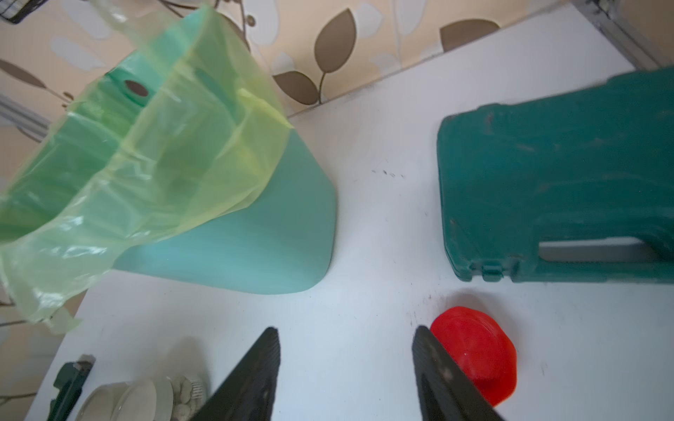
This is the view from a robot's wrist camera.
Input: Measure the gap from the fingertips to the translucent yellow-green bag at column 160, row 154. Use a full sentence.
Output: The Euclidean distance from the gripper fingertips to the translucent yellow-green bag is 13.6 cm.
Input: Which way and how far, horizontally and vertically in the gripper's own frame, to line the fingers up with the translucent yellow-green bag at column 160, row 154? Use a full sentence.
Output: In the tool frame, pointing the fingers straight at the translucent yellow-green bag at column 160, row 154 calls for a shift of 10.5 cm to the left and 5.3 cm up.
